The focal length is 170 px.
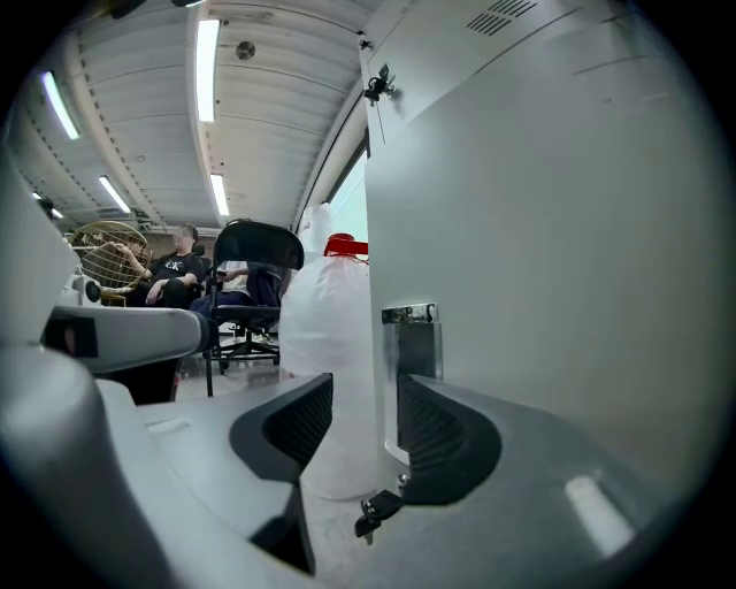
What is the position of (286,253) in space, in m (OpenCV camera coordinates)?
(-0.422, -0.201, 0.860)

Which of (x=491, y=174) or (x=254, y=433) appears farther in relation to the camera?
(x=491, y=174)

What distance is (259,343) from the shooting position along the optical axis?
4.166 feet

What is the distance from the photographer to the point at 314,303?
0.835ft

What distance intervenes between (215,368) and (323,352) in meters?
1.20

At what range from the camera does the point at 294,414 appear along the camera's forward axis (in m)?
0.07

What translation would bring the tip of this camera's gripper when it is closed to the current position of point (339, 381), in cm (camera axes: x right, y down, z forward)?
(-3.0, 6.9, 11.3)

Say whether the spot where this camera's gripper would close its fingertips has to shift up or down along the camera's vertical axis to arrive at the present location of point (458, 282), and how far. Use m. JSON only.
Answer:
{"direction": "up", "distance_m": 0.059}

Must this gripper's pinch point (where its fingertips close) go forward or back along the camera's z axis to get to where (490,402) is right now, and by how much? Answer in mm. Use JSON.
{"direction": "back", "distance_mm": 45}

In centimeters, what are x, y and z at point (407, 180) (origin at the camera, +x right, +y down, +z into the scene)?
(3.7, -10.0, 13.8)

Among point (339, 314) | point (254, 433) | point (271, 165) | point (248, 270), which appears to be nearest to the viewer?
point (254, 433)

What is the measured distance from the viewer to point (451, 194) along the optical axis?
0.344 ft

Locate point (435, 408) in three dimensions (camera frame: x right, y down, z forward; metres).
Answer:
(0.034, 0.058, 0.073)

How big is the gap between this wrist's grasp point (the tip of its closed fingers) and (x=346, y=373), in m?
0.13

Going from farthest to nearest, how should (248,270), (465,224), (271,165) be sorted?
(271,165) → (248,270) → (465,224)

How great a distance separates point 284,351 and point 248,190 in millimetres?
3874

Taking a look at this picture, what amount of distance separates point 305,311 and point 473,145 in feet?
0.88

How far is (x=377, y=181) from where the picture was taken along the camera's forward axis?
17.4 cm

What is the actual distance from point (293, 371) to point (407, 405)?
0.650 ft

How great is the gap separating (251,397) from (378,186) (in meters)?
0.21

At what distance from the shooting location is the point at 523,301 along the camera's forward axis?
0.231ft

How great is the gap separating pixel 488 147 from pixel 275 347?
1554 millimetres

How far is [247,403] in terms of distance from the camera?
0.06 meters

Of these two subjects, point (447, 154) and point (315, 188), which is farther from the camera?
point (315, 188)

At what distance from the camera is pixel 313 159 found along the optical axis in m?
2.35

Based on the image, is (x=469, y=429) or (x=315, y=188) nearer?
(x=469, y=429)

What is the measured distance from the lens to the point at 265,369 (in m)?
1.05
